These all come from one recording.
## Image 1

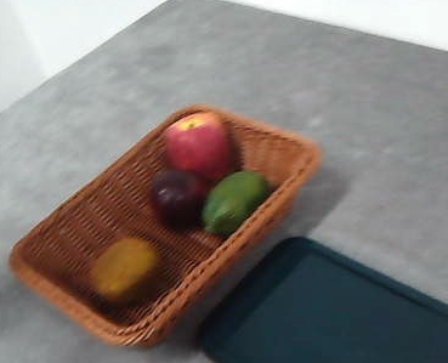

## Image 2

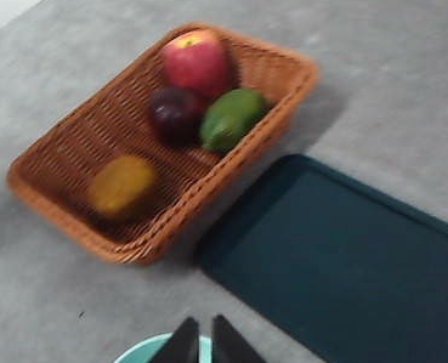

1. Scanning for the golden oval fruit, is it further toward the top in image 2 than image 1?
yes
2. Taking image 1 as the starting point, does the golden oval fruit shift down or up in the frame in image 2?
up
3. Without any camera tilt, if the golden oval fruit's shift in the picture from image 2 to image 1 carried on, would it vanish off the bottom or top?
bottom
